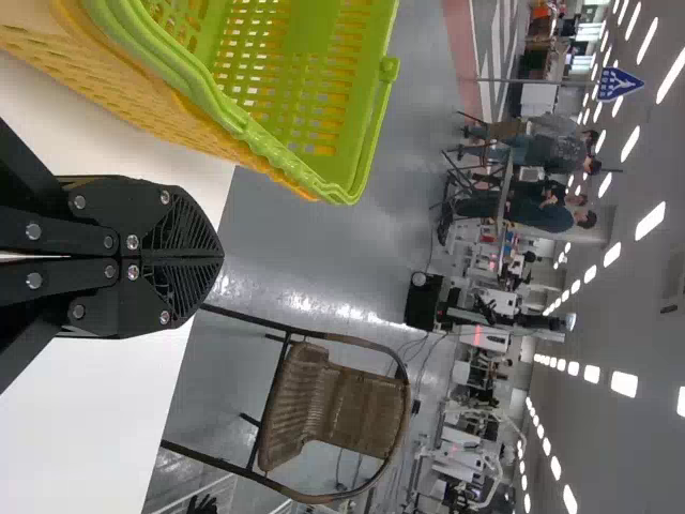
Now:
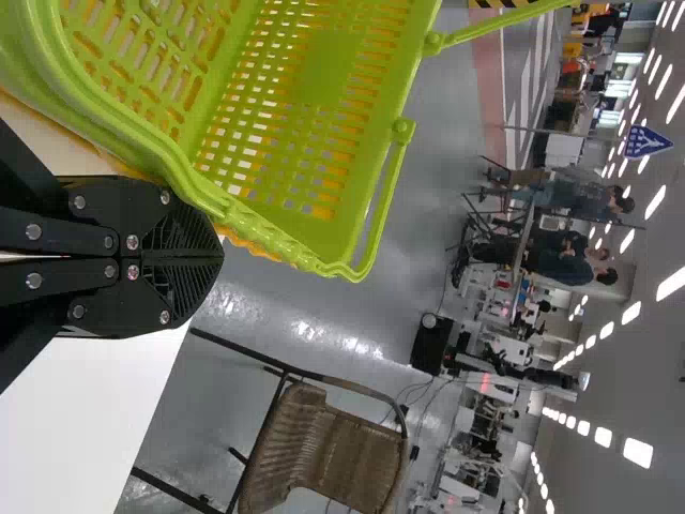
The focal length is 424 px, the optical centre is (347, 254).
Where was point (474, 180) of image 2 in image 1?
[453, 136]
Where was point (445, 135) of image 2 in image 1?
[420, 93]
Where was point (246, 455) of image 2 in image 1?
[258, 418]
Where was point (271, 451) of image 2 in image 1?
[283, 408]
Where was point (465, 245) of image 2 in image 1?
[447, 202]
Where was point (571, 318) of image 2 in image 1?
[555, 266]
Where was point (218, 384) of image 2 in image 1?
[224, 354]
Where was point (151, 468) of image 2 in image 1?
[171, 437]
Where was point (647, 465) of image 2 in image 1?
[632, 394]
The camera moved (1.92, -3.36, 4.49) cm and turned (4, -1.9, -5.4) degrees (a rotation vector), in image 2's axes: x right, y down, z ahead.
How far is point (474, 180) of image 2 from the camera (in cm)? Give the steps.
In image 1: (453, 136)
Lens distortion: small
Without the rotation = (453, 136) rotated by (-4, 1.9, 5.4) degrees = (475, 177)
Shift in y = 177 - 180 = -3 px, too small to triangulate
Depth by eye ~ 505.8 cm
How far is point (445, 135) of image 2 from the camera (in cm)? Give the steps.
In image 1: (420, 93)
Lens distortion: small
Without the rotation = (420, 93) rotated by (-4, 1.9, 5.4) degrees = (446, 133)
Shift in y = 133 - 135 = -2 px, too small to triangulate
Depth by eye ~ 367.9 cm
